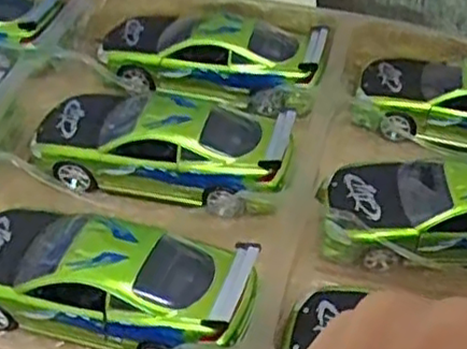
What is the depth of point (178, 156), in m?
0.339
